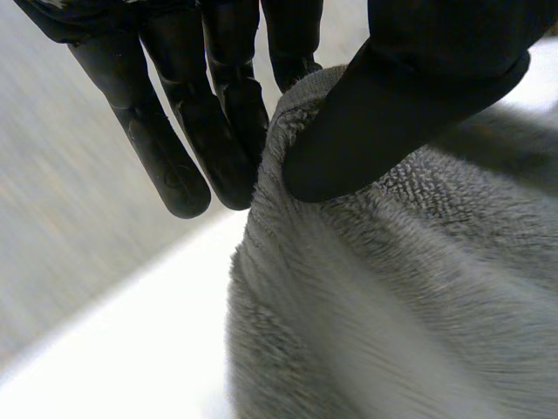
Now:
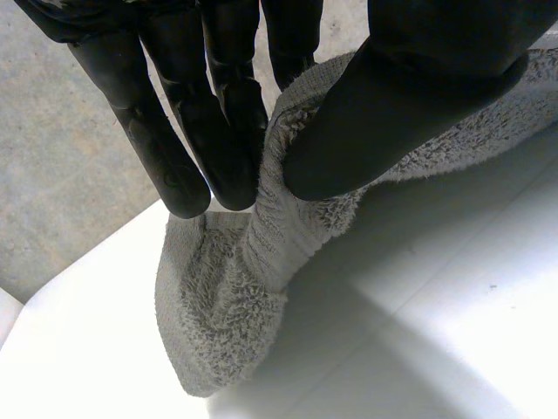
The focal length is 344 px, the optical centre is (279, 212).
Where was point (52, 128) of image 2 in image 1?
[3, 194]
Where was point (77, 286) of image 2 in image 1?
[22, 384]
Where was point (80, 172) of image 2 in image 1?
[33, 241]
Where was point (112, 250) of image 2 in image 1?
[68, 334]
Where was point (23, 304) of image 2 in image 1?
out of view
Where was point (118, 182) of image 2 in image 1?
[76, 250]
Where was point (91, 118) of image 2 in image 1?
[52, 183]
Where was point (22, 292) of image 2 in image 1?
out of view
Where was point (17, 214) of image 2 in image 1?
out of view
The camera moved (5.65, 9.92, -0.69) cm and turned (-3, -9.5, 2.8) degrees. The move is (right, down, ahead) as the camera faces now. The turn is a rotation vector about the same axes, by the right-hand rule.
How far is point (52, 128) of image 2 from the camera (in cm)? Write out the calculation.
Match in image 1: (3, 194)
Lens distortion: small
With the camera's turn undone = (3, 194) rotated by (3, 9.5, -2.8) degrees = (85, 190)
Parallax in y = 190 − 128 = 62 px
Pixels from centre = 190 − 212 = -22 px
Depth = (focal length × move down − pixels from centre × move ahead) ÷ parallax = (344 × 9.92 − (-22) × (-0.69)) ÷ 62 = (3412.48 − 15.18) ÷ 62 = 3397.3 ÷ 62 = 54.8 cm
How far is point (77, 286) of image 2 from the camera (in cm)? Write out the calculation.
Match in image 1: (22, 384)
Lens distortion: small
With the camera's turn undone = (22, 384) rotated by (3, 9.5, -2.8) degrees = (113, 356)
Parallax in y = 356 − 286 = 70 px
Pixels from centre = 356 − 212 = 144 px
Depth = (focal length × move down − pixels from centre × move ahead) ÷ parallax = (344 × 9.92 − 144 × (-0.69)) ÷ 70 = (3412.48 − (-99.36)) ÷ 70 = 3511.84 ÷ 70 = 50.2 cm
